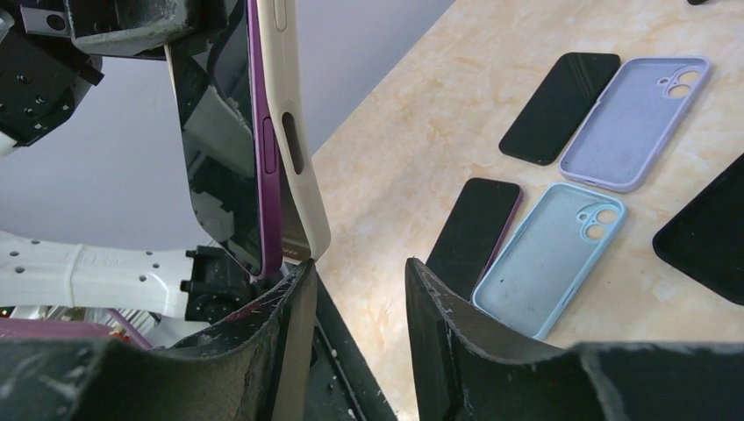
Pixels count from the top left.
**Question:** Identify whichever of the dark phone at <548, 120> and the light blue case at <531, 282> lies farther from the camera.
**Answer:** The dark phone.

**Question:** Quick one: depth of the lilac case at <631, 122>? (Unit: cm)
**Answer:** The depth is 36.7 cm.

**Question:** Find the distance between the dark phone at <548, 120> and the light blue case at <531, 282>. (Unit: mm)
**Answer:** 189 mm

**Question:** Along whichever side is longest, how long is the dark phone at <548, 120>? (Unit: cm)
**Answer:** Roughly 15.0 cm at its longest.

